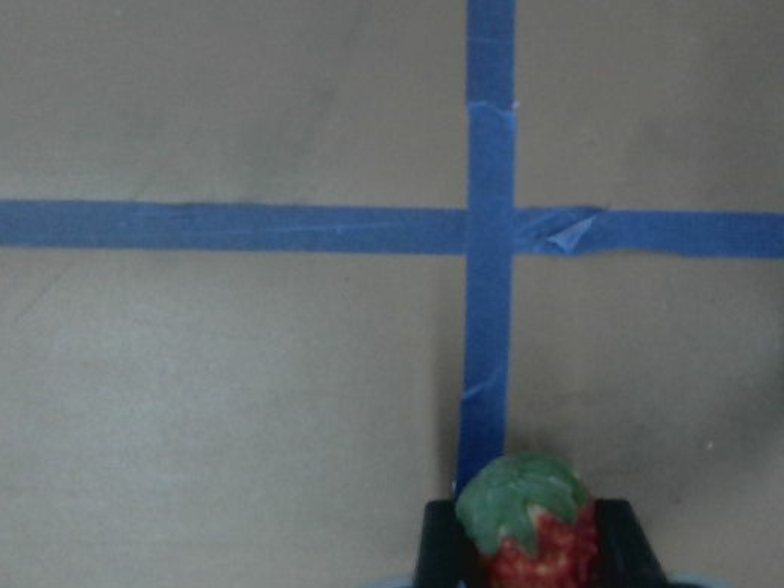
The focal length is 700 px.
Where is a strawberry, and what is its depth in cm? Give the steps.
Pixel: (523, 512)
Opposite edges: (473, 546), (595, 529)
Size in pixels = √((595 − 473)² + (546 − 529)²) = 123 px
Physical size ≈ 2.4 cm
Distance from the camera = focal length × physical size ÷ size in pixels = 700 × 2.4 ÷ 123 = 13.7 cm
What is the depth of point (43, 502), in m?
0.156
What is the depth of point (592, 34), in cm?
14.7
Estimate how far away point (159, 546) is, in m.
0.159
